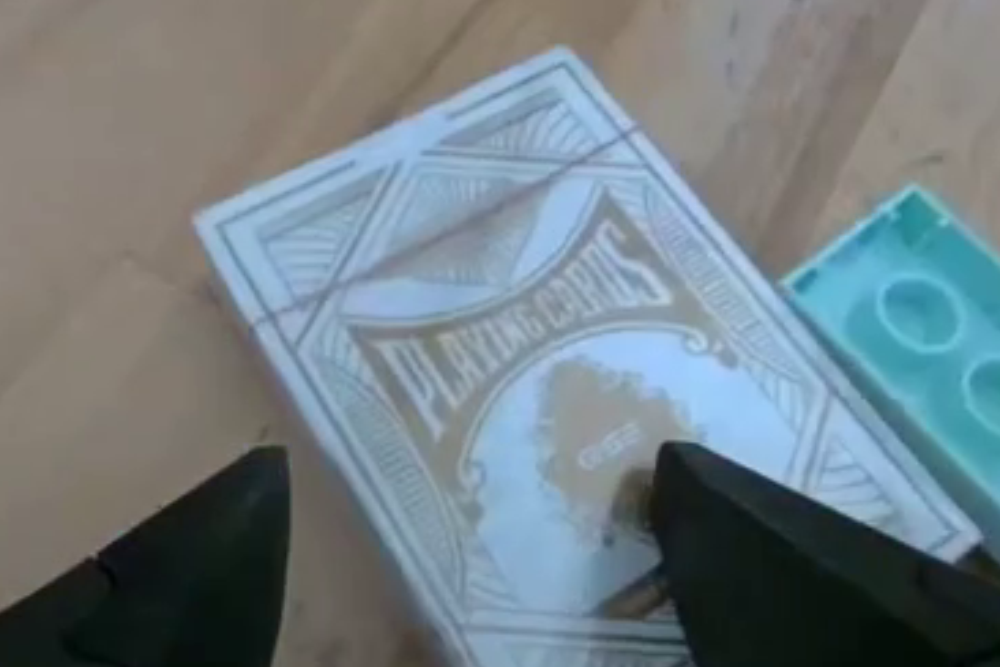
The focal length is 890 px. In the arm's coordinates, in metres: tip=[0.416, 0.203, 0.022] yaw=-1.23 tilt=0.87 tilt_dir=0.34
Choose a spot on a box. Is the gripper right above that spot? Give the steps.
Box: at (586, 408)
Spot straight below the gripper: (468, 479)
Offset right in the picture ~ 0.014 m
Offset up in the picture ~ 0.008 m
Picture right, in the arm's axes = (cos(yaw), sin(yaw)) = (cos(-1.23), sin(-1.23)) = (0.334, -0.942)
Picture up, in the arm's axes = (-sin(yaw), cos(yaw)) = (0.942, 0.334)
Move = offset right * picture right + offset up * picture up = 0.014 * (0.334, -0.942) + 0.008 * (0.942, 0.334) = (0.012, -0.011) m
New position = tip + move = (0.416, 0.203) + (0.012, -0.011) = (0.428, 0.192) m
Distance to move = sqrt(0.012**2 + (-0.011)**2) = 0.016 m
Lined up (within 0.02 m)? 0.016 < 0.02, so yes
